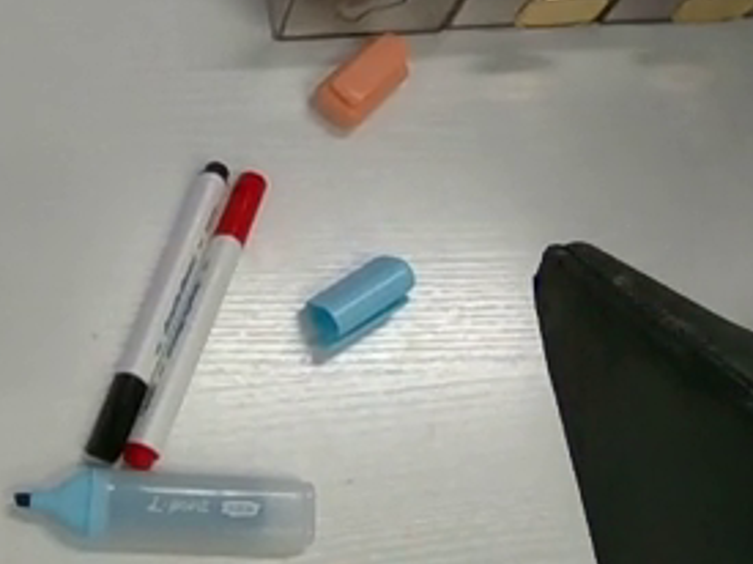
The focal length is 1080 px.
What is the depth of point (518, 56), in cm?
48.6
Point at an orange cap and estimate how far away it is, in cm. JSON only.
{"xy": [365, 83], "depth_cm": 44.5}
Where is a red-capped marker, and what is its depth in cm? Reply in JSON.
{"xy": [225, 247], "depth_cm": 41.0}
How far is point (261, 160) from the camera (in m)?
0.438
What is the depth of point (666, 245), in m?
0.456
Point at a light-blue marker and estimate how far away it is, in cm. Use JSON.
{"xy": [102, 507], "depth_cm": 35.7}
